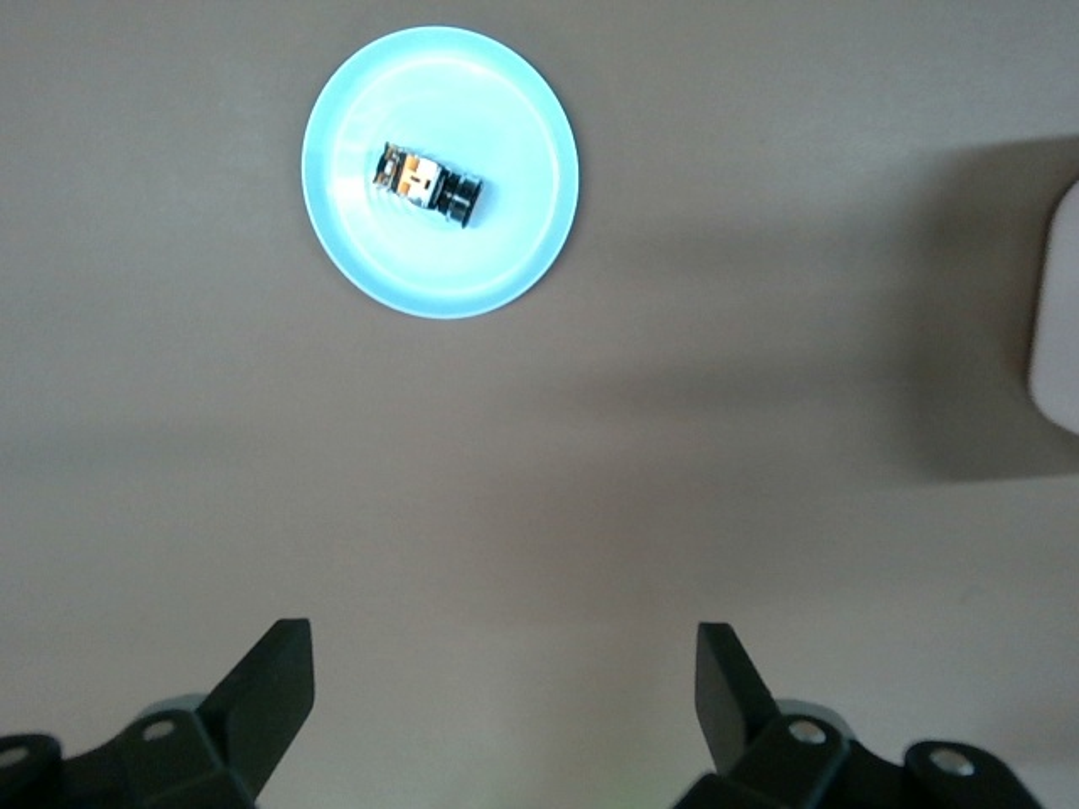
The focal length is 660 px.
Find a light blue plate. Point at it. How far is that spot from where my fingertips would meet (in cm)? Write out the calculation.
Where the fingertips would meet: at (503, 658), depth ≈ 16.4 cm
Light blue plate: at (447, 93), depth ≈ 42.7 cm
Forward = object depth - fingertip depth = 42.7 - 16.4 = 26.3 cm
Right of the fingertips ≈ -5.4 cm
Down from the fingertips ≈ -27.1 cm
Straight-line distance = √(forward² + right² + down²) = √(26.3² + (-5.4)² + (-27.1)²) = 38.1 cm
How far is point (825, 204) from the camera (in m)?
0.461
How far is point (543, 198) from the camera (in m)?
0.447
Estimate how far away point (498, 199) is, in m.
0.449
